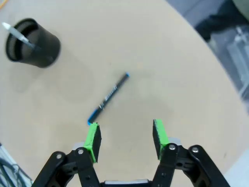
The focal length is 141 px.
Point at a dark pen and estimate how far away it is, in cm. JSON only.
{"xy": [108, 98], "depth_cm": 27.8}
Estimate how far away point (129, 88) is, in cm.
28.5
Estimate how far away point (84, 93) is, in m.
0.282
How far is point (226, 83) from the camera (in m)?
0.292
